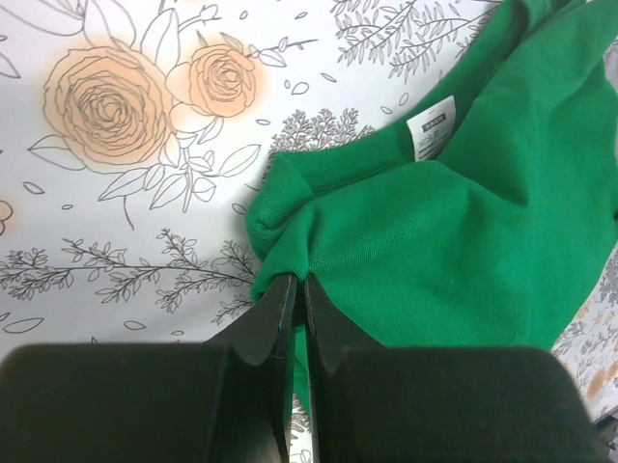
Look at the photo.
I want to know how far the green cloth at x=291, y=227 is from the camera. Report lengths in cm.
roughly 15.3cm
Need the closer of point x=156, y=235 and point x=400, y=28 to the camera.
point x=156, y=235
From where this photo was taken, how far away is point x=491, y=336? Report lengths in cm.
roughly 19.8cm
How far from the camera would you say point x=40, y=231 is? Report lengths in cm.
roughly 12.5cm
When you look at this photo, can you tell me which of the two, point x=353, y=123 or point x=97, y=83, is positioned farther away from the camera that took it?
point x=353, y=123
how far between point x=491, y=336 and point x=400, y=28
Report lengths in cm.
roughly 16.1cm
